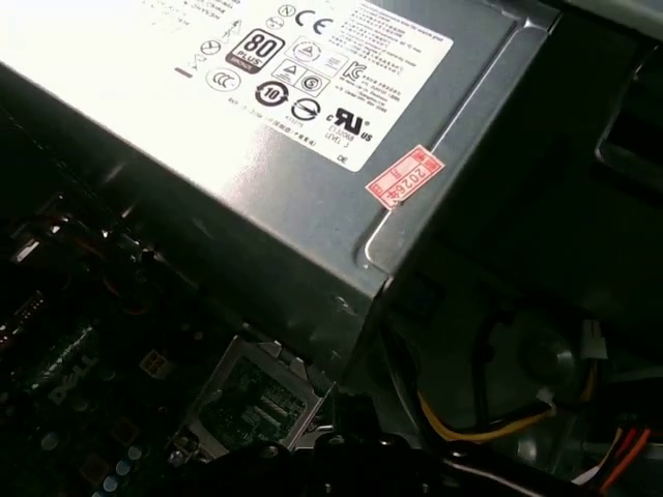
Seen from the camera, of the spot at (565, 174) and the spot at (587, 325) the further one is the spot at (587, 325).
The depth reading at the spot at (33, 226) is 7.1in.
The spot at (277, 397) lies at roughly 7.6in from the camera.
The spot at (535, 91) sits 4.7in from the camera.
